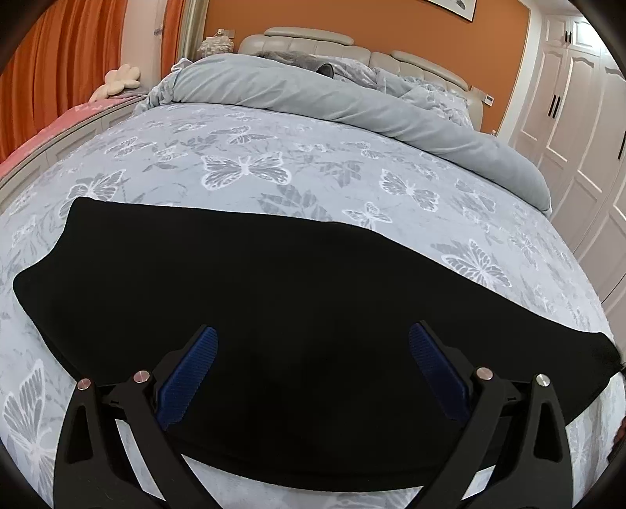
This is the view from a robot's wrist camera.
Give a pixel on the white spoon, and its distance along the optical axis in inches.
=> Not in frame.
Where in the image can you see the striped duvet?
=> No striped duvet in this image.
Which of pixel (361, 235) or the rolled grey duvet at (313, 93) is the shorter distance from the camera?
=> pixel (361, 235)
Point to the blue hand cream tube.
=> Not in this picture.
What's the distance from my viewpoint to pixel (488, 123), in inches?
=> 58.1
